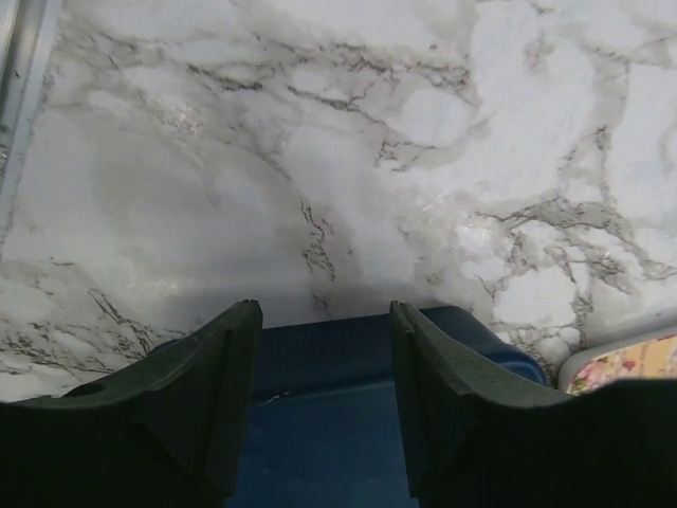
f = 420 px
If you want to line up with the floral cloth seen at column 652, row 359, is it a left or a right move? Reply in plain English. To bring the tool in line with the floral cloth seen at column 652, row 359, nudge it right.
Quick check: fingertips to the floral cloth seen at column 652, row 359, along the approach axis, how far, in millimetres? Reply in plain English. In the gripper's forward direction, the gap from the tips to the floral cloth seen at column 652, row 359 measures 44 mm.
